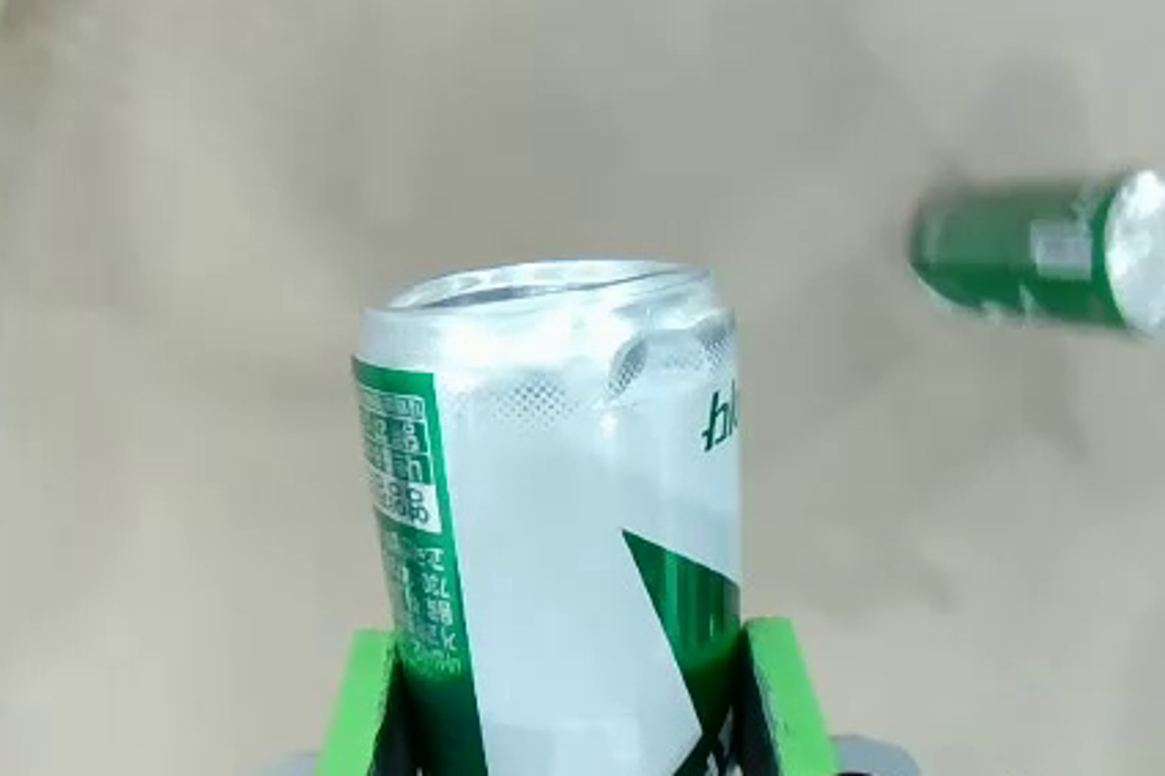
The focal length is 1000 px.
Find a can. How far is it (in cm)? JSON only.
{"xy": [552, 407], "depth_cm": 11.3}
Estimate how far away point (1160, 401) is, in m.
0.424
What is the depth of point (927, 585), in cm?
41.6
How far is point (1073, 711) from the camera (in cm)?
44.4
